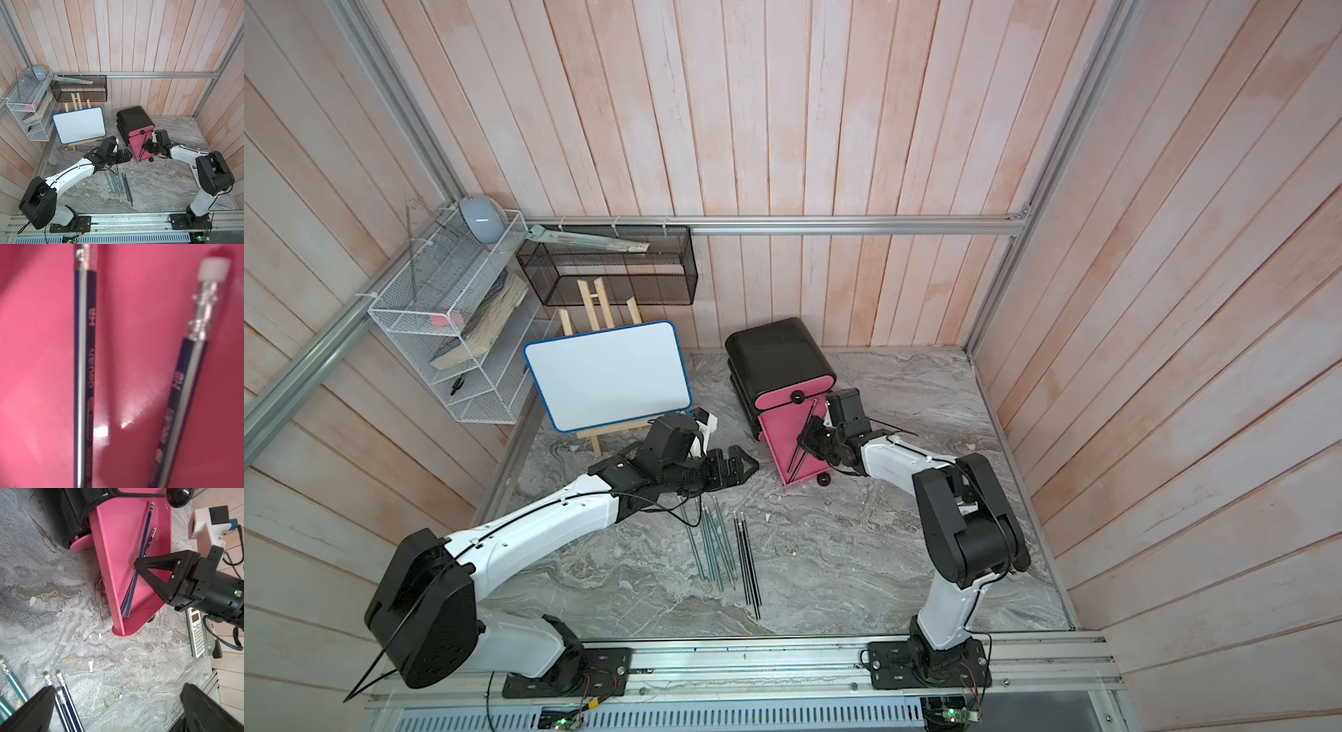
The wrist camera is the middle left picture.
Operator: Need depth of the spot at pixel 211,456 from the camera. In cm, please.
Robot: Looks like 8.4 centimetres.
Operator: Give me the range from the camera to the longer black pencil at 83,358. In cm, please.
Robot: Roughly 7.3 centimetres.
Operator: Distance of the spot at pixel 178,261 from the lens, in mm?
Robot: About 72 millimetres from the camera.
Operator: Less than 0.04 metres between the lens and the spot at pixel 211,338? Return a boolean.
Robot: False
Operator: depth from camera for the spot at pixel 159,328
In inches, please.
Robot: 3.1 inches.
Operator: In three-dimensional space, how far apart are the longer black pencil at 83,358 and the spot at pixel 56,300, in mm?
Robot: I get 30 millimetres.
